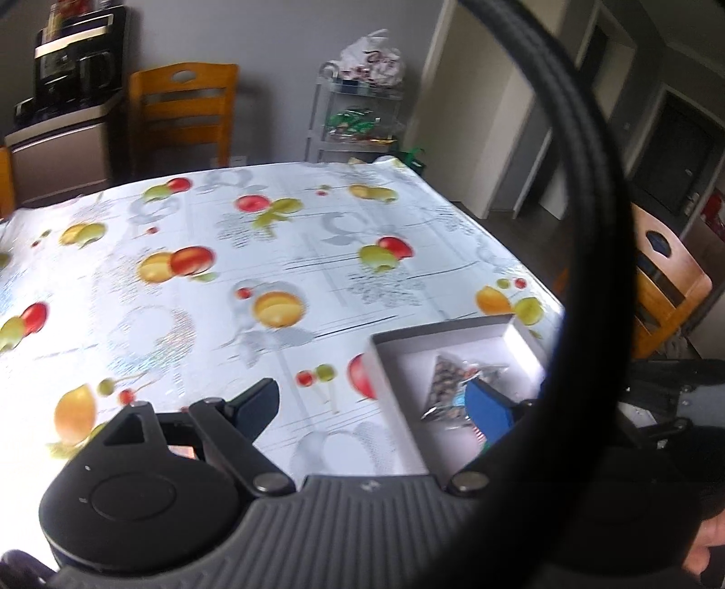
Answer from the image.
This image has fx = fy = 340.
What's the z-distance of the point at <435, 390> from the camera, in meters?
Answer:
Around 0.304 meters.
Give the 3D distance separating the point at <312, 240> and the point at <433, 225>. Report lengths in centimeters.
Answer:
Around 21.4 centimeters.
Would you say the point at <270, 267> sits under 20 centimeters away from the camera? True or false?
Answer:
False.
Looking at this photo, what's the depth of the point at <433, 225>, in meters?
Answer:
Around 0.548 meters.
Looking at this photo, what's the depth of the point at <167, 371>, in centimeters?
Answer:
Around 26.8 centimeters.
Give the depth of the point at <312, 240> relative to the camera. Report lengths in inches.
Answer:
Around 17.8 inches.
